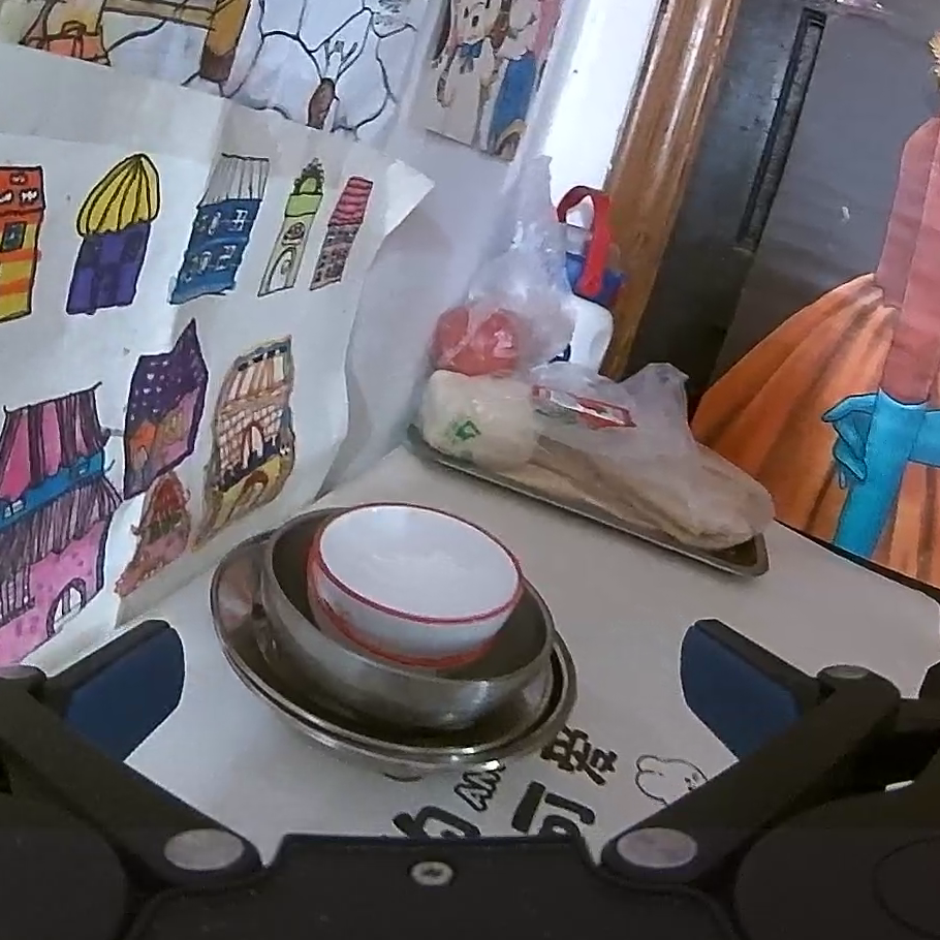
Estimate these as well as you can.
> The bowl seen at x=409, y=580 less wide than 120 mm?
Yep.
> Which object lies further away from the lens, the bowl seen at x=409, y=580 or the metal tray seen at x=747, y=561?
The metal tray.
